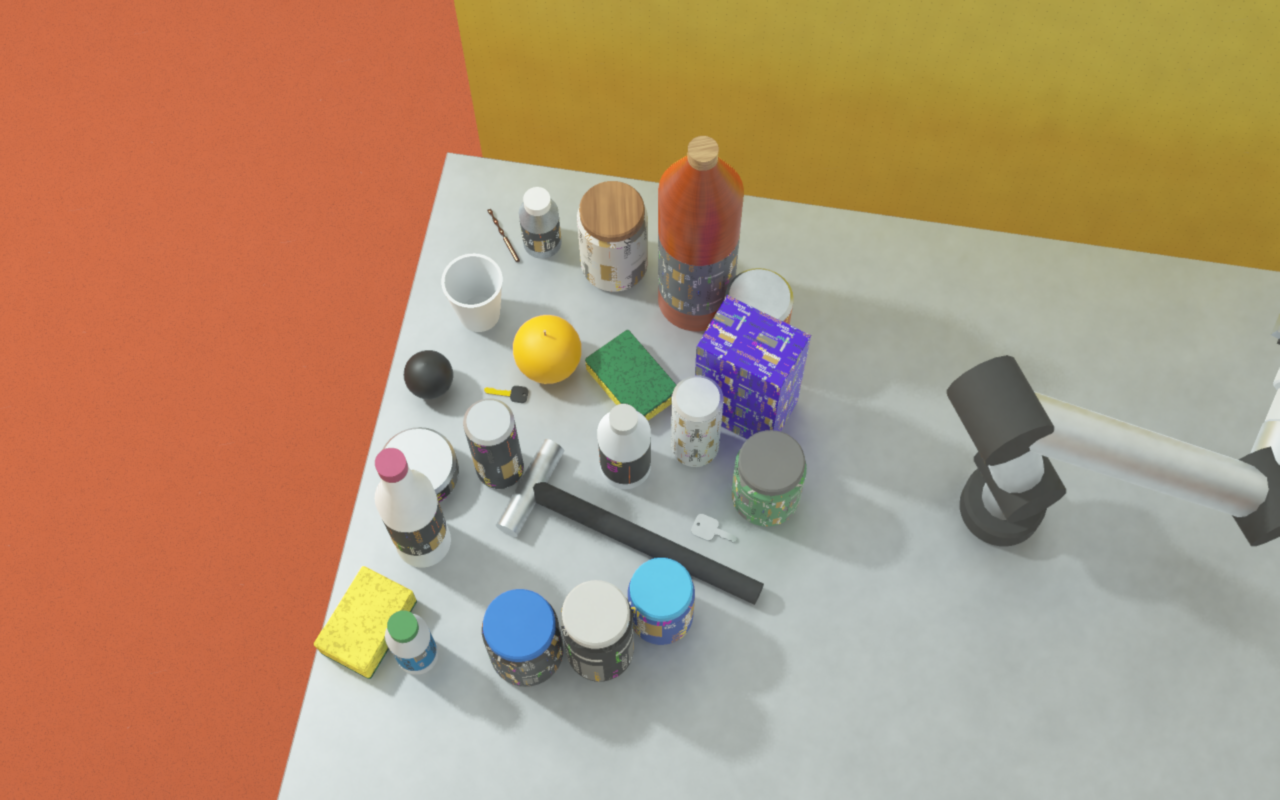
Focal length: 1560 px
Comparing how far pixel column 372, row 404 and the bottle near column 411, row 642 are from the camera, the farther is pixel column 372, row 404.
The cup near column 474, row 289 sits 180 centimeters from the camera.
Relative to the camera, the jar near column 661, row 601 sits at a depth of 156 centimeters.
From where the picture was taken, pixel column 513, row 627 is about 154 centimeters away.
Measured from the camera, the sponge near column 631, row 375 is 174 centimeters away.
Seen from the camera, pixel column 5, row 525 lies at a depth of 244 centimeters.
